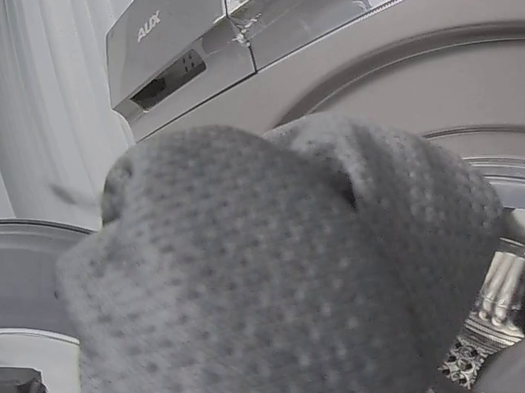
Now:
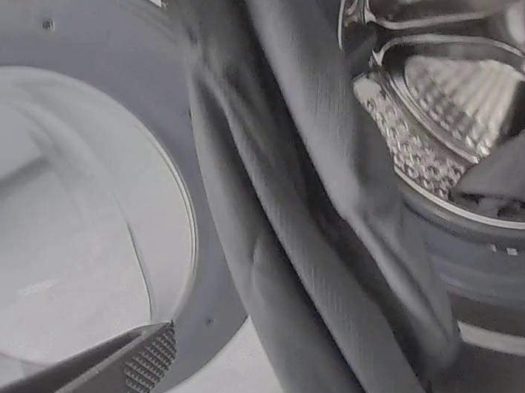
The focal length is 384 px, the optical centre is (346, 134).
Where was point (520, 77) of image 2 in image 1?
out of view
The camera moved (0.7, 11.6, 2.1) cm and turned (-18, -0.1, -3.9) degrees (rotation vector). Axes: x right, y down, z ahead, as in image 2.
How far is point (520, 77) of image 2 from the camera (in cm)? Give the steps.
Same point in image 1: out of view, so can't triangulate
Estimated depth ≈ 50.5 cm
